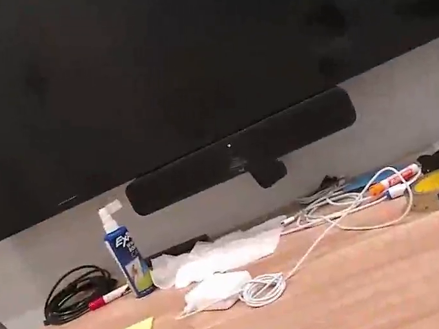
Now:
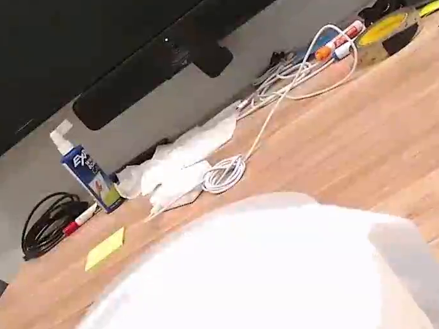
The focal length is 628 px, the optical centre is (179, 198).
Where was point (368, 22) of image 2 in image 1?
[426, 169]
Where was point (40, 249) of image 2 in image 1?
[62, 317]
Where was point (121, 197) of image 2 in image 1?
[153, 285]
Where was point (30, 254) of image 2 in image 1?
[51, 320]
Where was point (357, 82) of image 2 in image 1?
[408, 227]
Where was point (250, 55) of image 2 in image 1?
[302, 174]
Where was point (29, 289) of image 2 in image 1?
out of view
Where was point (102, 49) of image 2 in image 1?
[165, 141]
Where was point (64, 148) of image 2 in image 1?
[109, 227]
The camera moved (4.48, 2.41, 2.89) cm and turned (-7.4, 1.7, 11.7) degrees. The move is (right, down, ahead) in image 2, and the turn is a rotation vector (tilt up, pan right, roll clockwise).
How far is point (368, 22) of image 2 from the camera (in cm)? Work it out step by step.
Match in image 1: (426, 169)
Lens distortion: small
Corrected for the turn = (426, 169) rotated by (7.4, -1.7, -11.7) degrees = (390, 40)
Shift in x = 390 - 368 = 22 px
Pixels from centre = 390 - 179 = 211 px
Depth = (focal length * move right - pixels from centre * move ahead) / shift = (628 * 4.48 - 211 * 2.89) / 22 = (2813.44 - 609.79) / 22 = 2203.65 / 22 = 100.2 cm
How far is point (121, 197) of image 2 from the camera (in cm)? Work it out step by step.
Match in image 1: (153, 285)
Lens distortion: small
Corrected for the turn = (153, 285) rotated by (7.4, -1.7, -11.7) degrees = (145, 209)
Shift in x = 145 - 121 = 24 px
Pixels from centre = 145 - 179 = -34 px
Depth = (focal length * move right - pixels from centre * move ahead) / shift = (628 * 4.48 - (-34) * 2.89) / 24 = (2813.44 - (-98.26)) / 24 = 2911.7 / 24 = 121.3 cm
